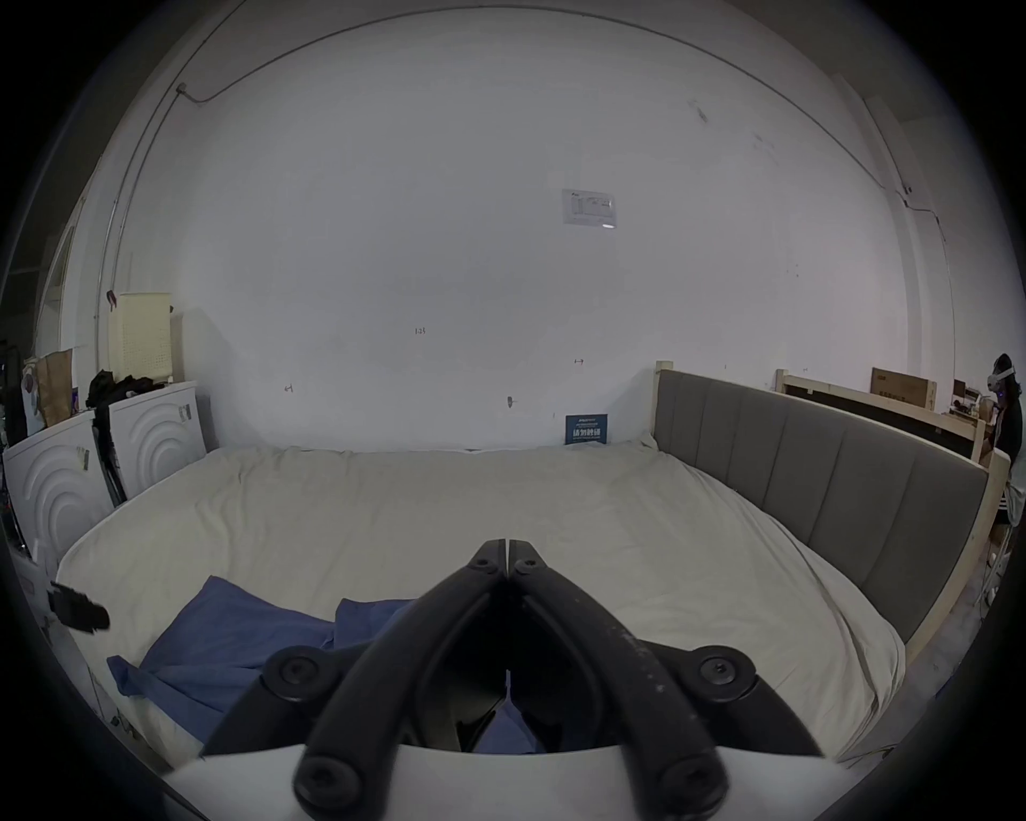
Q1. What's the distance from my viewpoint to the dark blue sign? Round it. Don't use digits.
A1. one hundred twenty centimetres

